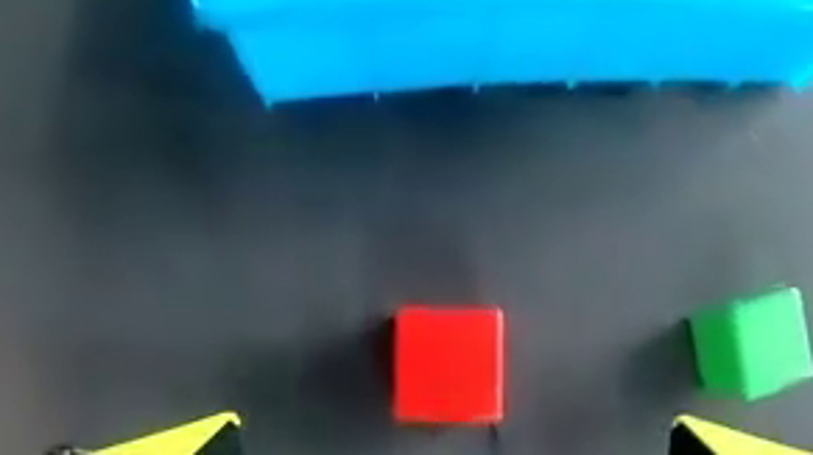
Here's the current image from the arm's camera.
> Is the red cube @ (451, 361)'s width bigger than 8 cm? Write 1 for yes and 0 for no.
0
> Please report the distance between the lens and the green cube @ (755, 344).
16.2 cm
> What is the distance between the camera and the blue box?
15.0 cm
